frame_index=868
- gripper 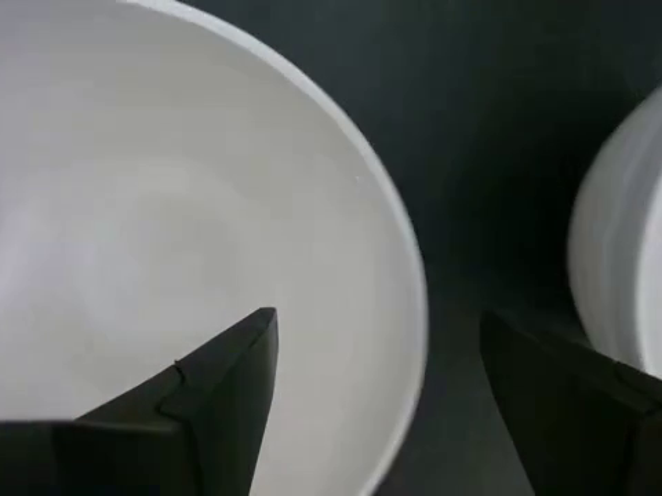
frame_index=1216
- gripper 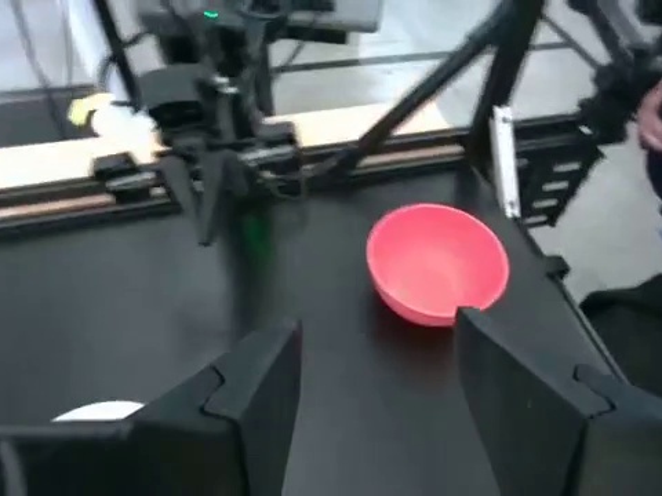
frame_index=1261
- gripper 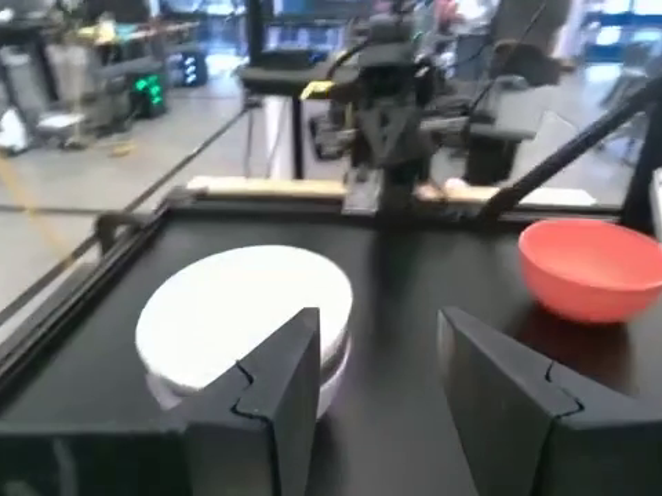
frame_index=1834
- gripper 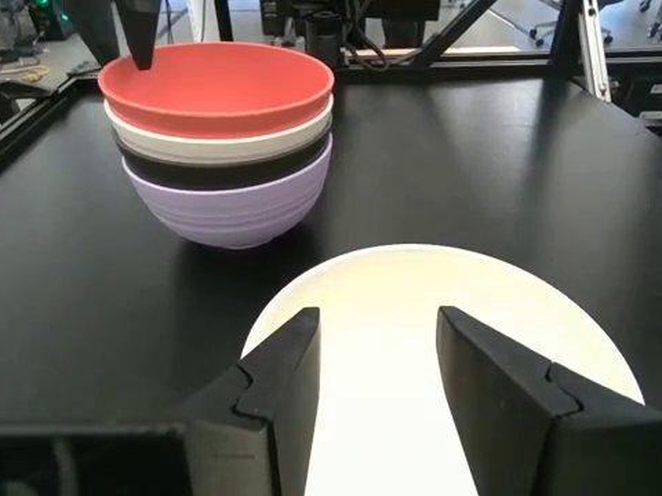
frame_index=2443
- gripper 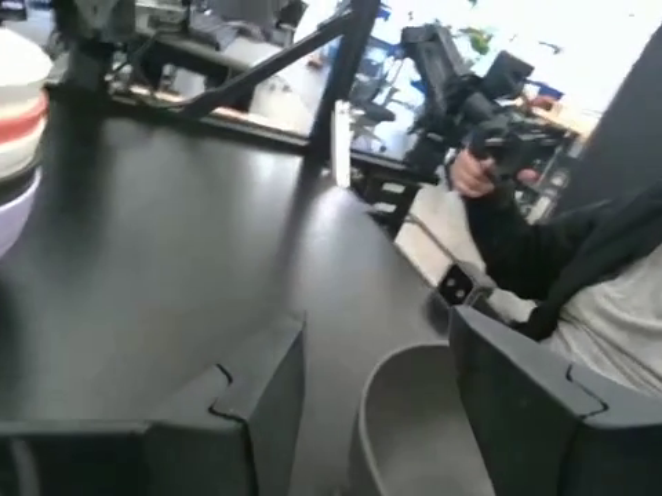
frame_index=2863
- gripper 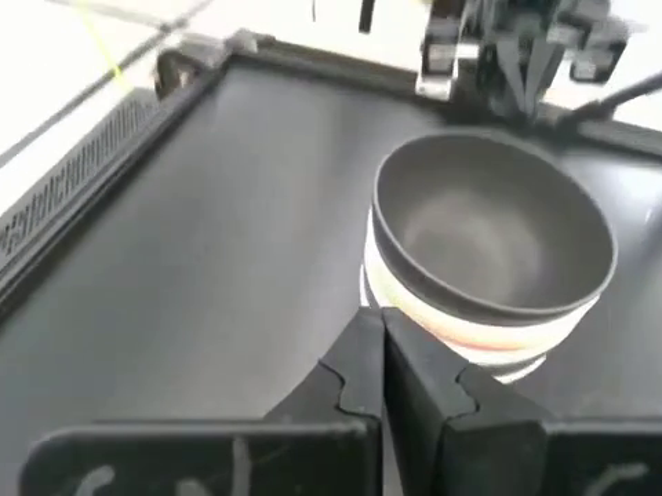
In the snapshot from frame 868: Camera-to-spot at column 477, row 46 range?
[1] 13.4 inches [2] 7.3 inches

2

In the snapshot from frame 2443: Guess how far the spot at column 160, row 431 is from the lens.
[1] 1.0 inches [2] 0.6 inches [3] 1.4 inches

3

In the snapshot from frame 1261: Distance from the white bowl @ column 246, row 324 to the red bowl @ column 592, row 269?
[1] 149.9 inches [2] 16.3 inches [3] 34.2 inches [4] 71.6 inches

2

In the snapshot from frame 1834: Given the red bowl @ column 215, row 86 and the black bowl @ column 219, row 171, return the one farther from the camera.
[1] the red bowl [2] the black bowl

1

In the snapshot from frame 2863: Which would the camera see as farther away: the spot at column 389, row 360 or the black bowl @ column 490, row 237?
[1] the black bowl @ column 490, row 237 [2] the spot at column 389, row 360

1

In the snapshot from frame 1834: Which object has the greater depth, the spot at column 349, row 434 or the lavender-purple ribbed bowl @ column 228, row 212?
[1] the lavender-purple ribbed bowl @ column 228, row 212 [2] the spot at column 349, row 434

1

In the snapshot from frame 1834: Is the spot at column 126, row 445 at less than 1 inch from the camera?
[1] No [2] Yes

1

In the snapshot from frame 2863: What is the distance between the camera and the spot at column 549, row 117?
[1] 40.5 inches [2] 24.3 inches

2

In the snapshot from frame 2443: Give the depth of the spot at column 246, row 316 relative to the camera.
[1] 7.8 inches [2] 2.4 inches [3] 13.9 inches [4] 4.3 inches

3

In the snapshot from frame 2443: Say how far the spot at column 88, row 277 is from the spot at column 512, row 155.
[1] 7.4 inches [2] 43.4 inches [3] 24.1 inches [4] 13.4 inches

3

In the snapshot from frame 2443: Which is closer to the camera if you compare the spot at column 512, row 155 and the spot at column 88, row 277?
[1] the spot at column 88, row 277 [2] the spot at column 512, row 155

1

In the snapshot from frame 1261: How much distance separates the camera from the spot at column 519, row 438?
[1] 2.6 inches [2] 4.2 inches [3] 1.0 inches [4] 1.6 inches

1

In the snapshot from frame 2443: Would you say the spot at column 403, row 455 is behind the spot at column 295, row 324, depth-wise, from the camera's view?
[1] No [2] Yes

2

